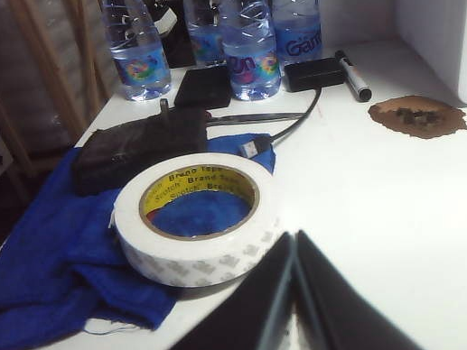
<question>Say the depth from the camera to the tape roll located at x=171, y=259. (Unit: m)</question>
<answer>0.260</answer>
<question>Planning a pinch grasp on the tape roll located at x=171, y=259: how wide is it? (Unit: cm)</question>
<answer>10.9</answer>
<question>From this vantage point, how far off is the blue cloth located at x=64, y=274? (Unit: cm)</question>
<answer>29.0</answer>
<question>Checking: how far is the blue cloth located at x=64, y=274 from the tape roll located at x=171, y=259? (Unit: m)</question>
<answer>0.091</answer>
